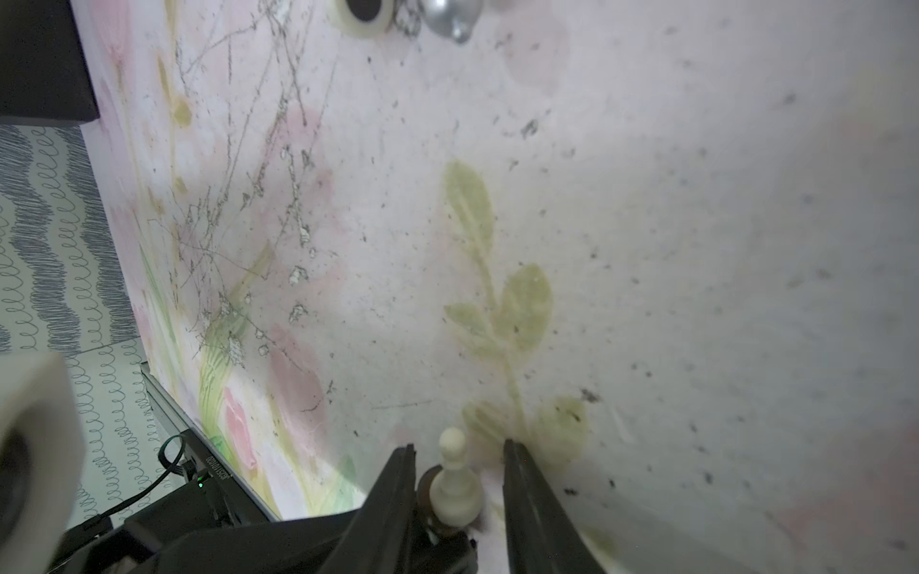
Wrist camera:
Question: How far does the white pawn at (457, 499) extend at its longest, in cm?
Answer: 3.0 cm

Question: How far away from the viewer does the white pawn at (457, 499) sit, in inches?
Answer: 3.9 in

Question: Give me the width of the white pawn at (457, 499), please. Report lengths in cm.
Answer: 1.4 cm

